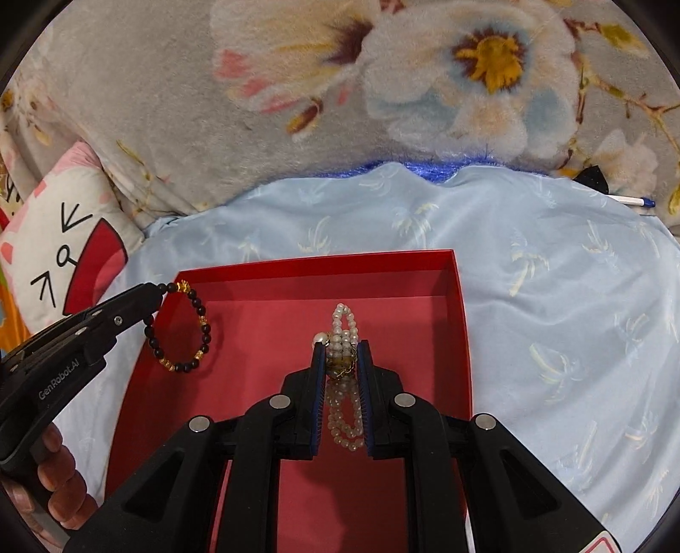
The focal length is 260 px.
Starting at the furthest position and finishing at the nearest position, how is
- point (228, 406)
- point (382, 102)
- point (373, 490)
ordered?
point (382, 102) > point (228, 406) > point (373, 490)

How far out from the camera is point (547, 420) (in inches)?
4.43

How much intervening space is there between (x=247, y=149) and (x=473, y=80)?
26.5cm

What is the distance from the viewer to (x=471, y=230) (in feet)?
0.614

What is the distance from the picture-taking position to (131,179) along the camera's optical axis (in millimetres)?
328

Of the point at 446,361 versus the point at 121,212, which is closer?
the point at 446,361

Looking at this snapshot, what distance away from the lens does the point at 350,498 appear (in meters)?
0.122

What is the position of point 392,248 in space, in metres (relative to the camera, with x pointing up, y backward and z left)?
(0.029, -0.201, -0.040)

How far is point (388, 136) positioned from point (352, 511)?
1.060ft

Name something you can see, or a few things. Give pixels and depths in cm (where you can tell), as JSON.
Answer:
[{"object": "pen", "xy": [633, 201]}, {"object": "shallow red tray", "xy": [457, 306], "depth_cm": 14.2}, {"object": "cat-face pillow", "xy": [60, 247]}, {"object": "white pearl bracelet", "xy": [343, 404]}]

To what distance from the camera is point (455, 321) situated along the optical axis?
0.146m

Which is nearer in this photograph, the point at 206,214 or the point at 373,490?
the point at 373,490

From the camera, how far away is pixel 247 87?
20.0cm

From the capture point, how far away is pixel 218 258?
275mm

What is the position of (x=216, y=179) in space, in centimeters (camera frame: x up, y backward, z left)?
(15.4, -32.8, 18.1)

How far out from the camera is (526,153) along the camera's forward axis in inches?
8.19

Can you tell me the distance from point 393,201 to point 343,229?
52 mm

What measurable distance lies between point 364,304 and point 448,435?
14.6 cm
